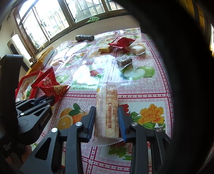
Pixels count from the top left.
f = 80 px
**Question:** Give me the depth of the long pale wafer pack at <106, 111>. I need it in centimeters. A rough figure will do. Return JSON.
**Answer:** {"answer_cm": 11}

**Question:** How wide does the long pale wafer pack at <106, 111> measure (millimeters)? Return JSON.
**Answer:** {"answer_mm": 29}

